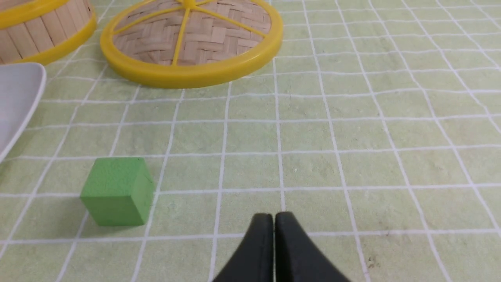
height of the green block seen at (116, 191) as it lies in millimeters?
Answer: It's 36 millimetres tall.
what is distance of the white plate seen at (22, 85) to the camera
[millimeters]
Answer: About 364 millimetres from the camera.
